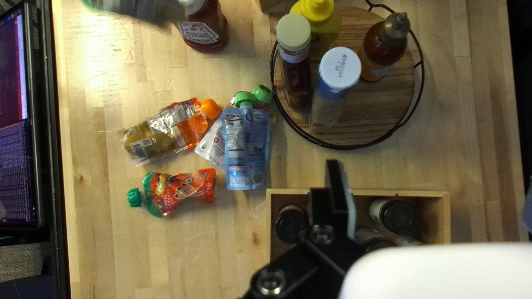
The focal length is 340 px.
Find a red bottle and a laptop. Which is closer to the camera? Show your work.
Red bottle: at (204, 28), depth ≈ 47.6 cm
Laptop: at (30, 165), depth ≈ 53.5 cm
Comparison: 47.6 < 53.5
Closer: red bottle
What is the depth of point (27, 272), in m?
0.767
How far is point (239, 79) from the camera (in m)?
0.560
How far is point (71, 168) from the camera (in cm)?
54.8
